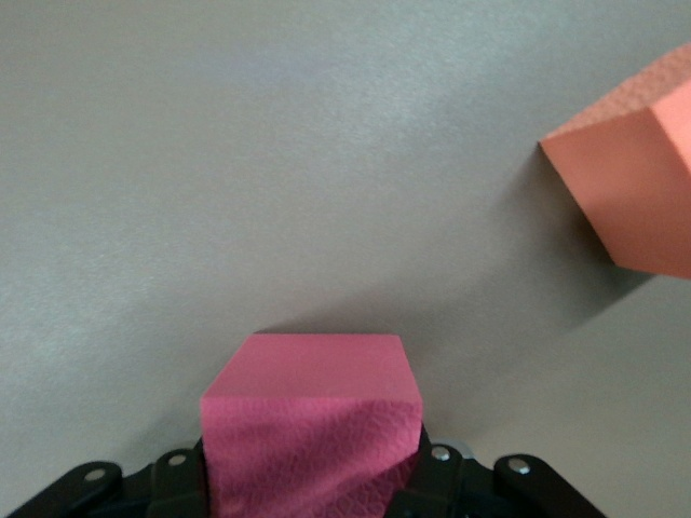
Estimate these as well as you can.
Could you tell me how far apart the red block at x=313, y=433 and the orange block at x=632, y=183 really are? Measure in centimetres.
12.4 cm
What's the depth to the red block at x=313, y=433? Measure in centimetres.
11.3 cm
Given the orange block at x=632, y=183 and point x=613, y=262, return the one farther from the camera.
point x=613, y=262
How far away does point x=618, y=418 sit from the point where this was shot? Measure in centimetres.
17.9 cm
